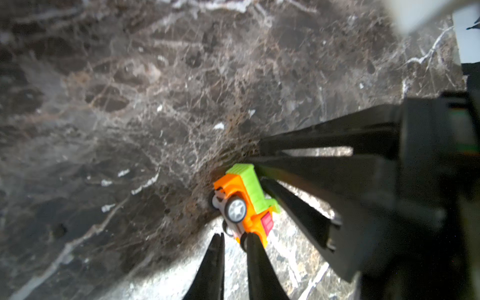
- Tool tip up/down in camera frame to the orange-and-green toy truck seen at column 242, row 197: Up
